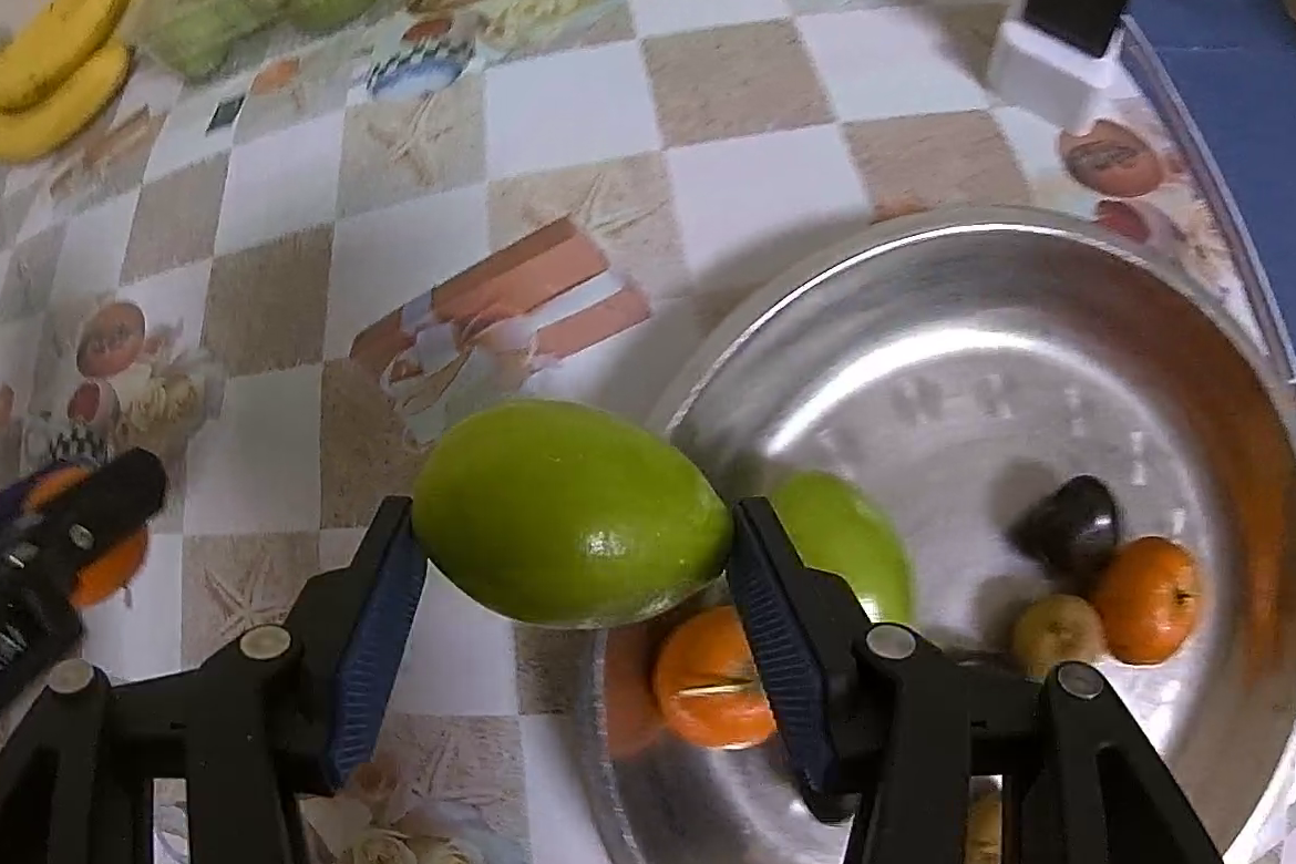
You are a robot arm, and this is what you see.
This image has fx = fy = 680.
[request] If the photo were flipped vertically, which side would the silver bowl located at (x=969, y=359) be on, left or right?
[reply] right
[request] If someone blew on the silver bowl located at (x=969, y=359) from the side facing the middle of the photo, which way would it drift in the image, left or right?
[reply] right
